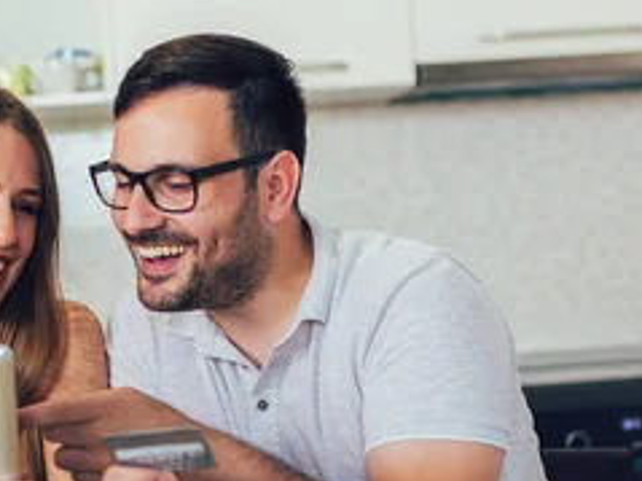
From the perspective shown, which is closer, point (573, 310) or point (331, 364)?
point (331, 364)

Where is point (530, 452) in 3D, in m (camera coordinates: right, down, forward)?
(0.24, 0.25, 1.71)

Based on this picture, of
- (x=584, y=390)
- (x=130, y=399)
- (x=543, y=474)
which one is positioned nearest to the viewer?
(x=130, y=399)

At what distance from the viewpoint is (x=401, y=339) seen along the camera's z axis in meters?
1.63

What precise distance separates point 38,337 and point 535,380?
46.4 inches

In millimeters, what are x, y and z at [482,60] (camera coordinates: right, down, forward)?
(331, -372, 3130)

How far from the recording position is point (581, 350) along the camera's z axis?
3.47 meters

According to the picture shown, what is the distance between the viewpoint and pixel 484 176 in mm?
3481

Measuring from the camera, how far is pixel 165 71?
1720 mm

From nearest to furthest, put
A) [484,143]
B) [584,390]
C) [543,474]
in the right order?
[543,474]
[584,390]
[484,143]

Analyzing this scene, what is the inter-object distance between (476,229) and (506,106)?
0.29 meters

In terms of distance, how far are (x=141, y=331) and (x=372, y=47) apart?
1368 mm

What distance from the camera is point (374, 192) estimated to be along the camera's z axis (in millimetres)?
3429

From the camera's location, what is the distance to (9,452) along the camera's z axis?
1273 millimetres

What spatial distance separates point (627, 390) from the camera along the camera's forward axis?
282 cm

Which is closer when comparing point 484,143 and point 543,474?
point 543,474

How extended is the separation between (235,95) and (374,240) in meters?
0.25

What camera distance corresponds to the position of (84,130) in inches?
130

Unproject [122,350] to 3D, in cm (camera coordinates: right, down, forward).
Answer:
(-26, 14, 187)

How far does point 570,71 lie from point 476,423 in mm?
1754

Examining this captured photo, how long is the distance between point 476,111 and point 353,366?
6.17 ft

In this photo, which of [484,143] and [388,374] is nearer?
[388,374]

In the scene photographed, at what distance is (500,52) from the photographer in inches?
123
